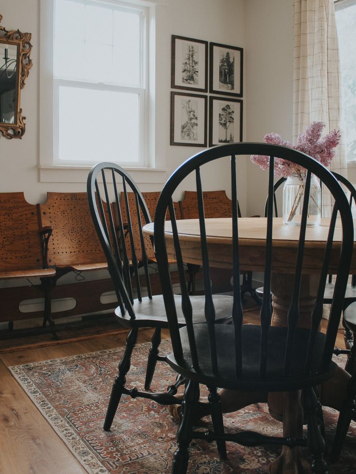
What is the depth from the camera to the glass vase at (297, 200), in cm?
177.3
